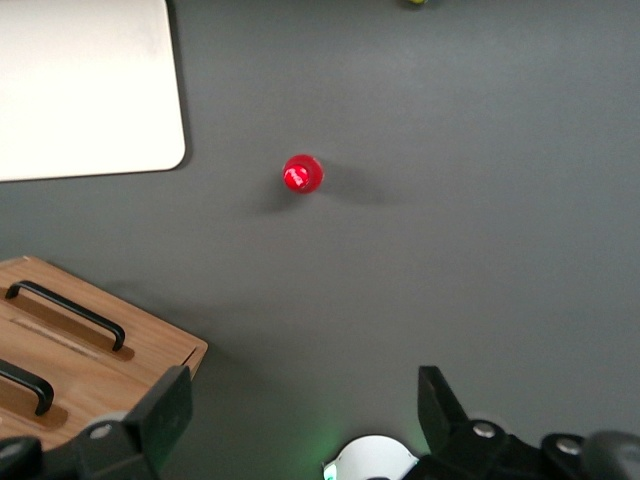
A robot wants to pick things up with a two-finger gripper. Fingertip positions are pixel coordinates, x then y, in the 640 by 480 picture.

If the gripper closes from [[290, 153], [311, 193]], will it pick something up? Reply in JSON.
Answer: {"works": true}

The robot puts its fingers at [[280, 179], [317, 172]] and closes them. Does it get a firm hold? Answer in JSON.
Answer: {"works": true}

